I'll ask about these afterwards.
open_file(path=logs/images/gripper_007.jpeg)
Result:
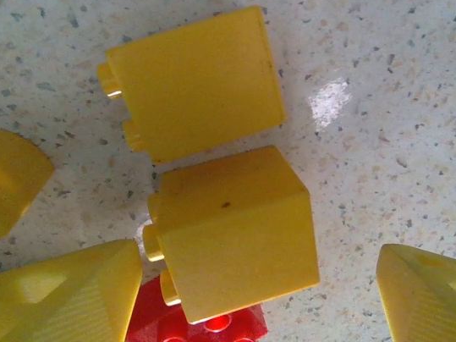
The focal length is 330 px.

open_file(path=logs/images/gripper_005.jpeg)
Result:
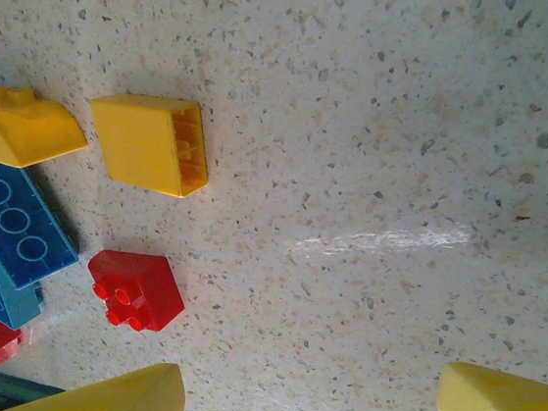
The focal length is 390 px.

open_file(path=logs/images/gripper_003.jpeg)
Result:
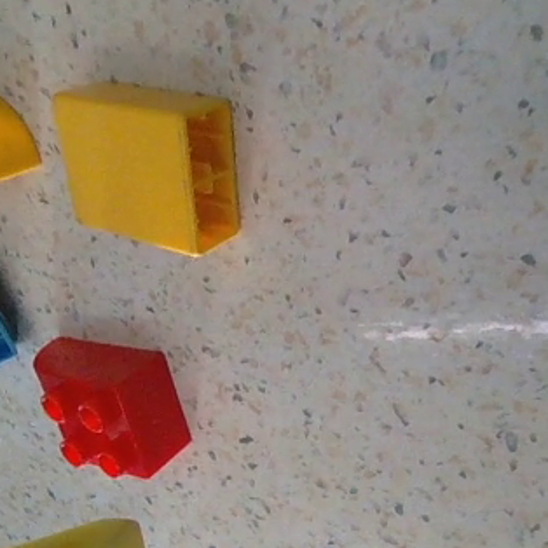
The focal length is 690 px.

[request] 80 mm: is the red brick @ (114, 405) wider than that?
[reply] No
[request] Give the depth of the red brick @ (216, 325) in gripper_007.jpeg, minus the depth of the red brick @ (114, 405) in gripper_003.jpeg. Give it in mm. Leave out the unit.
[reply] -85
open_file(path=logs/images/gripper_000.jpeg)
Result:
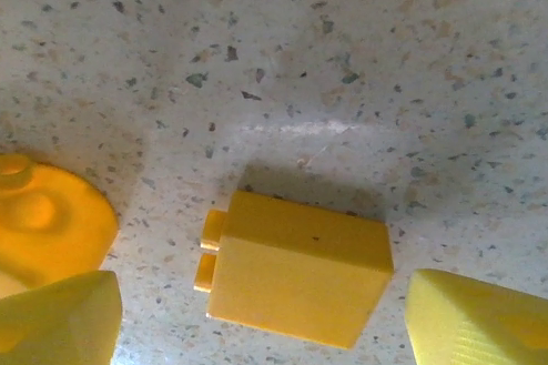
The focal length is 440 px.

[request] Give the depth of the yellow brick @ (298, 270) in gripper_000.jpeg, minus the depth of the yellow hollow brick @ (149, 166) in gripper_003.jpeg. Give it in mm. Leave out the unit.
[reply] -48
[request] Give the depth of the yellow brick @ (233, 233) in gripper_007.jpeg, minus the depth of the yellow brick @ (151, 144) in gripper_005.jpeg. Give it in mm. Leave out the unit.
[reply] -53
